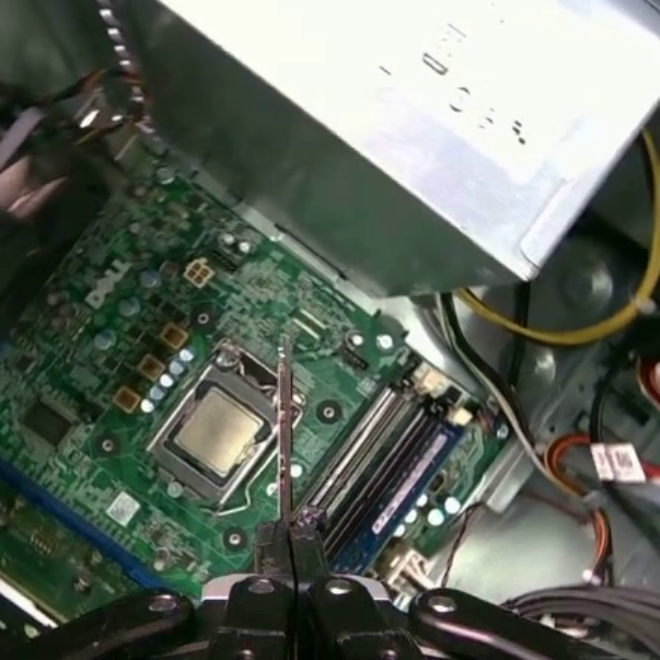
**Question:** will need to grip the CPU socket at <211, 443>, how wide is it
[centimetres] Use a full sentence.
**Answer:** For the CPU socket at <211, 443>, the width is 7 centimetres.

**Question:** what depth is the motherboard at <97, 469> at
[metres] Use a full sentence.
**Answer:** The motherboard at <97, 469> lies at roughly 0.28 metres from the camera.

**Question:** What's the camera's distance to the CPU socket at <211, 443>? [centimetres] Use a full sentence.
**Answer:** The estimated depth of the CPU socket at <211, 443> from the camera is 28 centimetres.

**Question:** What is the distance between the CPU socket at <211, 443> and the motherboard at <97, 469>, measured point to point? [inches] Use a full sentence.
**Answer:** The distance of the CPU socket at <211, 443> from the motherboard at <97, 469> is about 2 inches.

